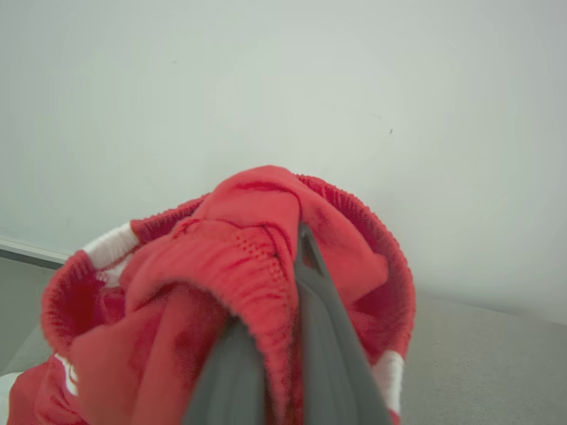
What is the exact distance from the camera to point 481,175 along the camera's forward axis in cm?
52.8

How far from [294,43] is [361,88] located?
0.122 meters

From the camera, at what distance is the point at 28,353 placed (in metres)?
0.322

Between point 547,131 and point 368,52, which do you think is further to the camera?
point 547,131

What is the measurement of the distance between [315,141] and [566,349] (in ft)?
2.105

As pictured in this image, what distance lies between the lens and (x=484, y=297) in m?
0.711

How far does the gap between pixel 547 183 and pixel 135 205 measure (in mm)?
809

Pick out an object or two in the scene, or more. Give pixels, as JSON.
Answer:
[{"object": "garment", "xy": [181, 277]}]

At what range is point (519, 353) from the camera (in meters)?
0.483

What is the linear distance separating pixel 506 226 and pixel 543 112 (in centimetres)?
24.0

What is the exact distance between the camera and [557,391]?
0.429 metres

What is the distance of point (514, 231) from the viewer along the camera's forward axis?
1.965ft

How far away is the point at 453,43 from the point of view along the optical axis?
0.418 meters

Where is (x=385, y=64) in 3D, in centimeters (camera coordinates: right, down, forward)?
(15.4, -22.4, 43.4)

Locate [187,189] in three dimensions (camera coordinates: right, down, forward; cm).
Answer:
(-18.2, -4.4, 54.4)

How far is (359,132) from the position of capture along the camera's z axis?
487mm

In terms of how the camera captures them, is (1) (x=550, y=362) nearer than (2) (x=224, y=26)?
No
